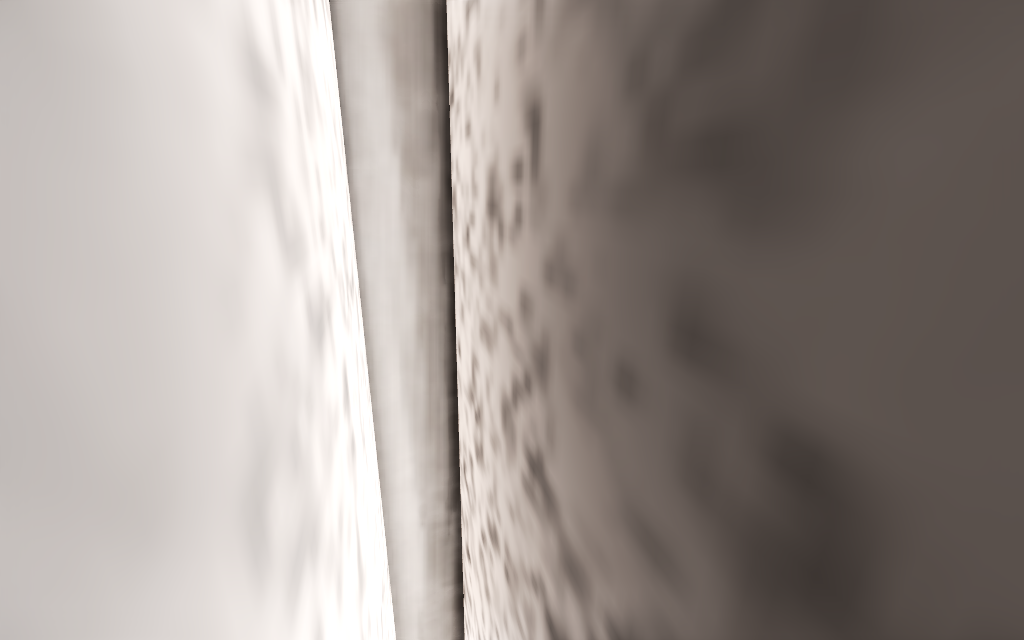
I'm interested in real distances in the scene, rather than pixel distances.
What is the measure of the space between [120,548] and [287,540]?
0.206 feet

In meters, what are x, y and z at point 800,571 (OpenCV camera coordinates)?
(0.057, 0.050, 0.080)

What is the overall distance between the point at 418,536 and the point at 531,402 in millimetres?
417

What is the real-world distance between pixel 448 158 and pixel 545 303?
0.900 ft

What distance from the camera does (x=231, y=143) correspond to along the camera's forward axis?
7.8 cm

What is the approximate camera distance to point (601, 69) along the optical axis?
5.25 inches

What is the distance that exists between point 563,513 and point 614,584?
0.151ft

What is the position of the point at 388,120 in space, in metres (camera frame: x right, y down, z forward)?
(-0.117, -0.189, 0.382)

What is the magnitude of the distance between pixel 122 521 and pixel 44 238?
1.06 inches

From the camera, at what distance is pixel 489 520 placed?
0.370 m

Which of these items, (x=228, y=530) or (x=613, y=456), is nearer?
(x=228, y=530)

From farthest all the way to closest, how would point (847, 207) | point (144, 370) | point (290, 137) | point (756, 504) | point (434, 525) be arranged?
point (434, 525) → point (290, 137) → point (756, 504) → point (847, 207) → point (144, 370)

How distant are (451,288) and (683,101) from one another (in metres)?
0.368

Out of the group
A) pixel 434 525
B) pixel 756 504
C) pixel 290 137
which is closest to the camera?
pixel 756 504

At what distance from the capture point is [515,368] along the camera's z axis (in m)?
0.254

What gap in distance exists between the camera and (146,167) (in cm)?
4.8

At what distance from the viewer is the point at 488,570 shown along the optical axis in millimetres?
394

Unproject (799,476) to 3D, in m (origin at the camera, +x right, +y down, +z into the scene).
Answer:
(0.056, 0.031, 0.079)

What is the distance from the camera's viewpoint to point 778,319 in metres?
0.080

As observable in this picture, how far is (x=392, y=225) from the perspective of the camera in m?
0.411

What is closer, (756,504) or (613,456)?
(756,504)

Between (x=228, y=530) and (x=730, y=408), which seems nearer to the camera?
(x=228, y=530)

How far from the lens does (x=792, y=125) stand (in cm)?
7.4
